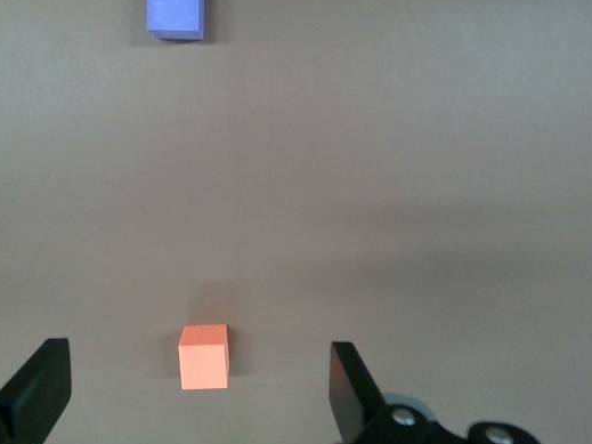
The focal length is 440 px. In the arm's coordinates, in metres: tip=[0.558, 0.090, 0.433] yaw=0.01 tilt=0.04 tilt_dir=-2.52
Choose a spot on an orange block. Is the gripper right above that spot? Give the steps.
Orange block: at (203, 344)
Spot straight below the gripper: (233, 188)
Gap right in the picture: about -0.041 m
Gap up in the picture: about -0.203 m
Picture right, in the arm's axes = (cos(yaw), sin(yaw)) = (cos(0.01), sin(0.01)) = (1.000, 0.010)
Picture up, in the arm's axes = (-sin(yaw), cos(yaw)) = (-0.010, 1.000)
Move = gap right * picture right + gap up * picture up = -0.041 * (1.000, 0.010) + (-0.203) * (-0.010, 1.000) = (-0.039, -0.203) m
Goal = tip + move = (0.558, 0.090) + (-0.039, -0.203) = (0.519, -0.113) m
Length of the move = sqrt((-0.039)^2 + (-0.203)^2) = 0.207 m
Lined up (within 0.02 m)? 0.207 >= 0.02, so no
